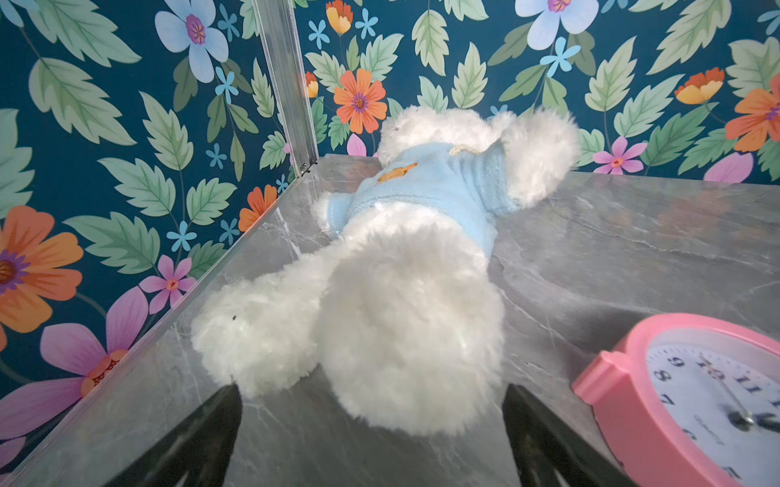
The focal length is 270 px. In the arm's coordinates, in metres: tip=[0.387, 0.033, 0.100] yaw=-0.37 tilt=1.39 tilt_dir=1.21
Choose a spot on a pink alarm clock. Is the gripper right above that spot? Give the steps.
Pink alarm clock: at (681, 393)
Spot straight below the gripper: (383, 479)
Error right in the picture ≈ 0.149 m
Error up in the picture ≈ 0.020 m
Picture right, in the arm's axes = (cos(yaw), sin(yaw)) = (cos(-0.37), sin(-0.37)) = (0.932, -0.362)
Picture up, in the arm's axes = (-sin(yaw), cos(yaw)) = (0.362, 0.932)
Move = error right × picture right + error up × picture up = 0.149 × (0.932, -0.362) + 0.020 × (0.362, 0.932) = (0.146, -0.035) m
Goal = tip + move = (0.387, 0.033) + (0.146, -0.035) = (0.533, -0.002) m
Distance to move = √(0.146² + (-0.035)²) = 0.150 m
Lined up (within 0.02 m)? 0.150 ≥ 0.02, so no
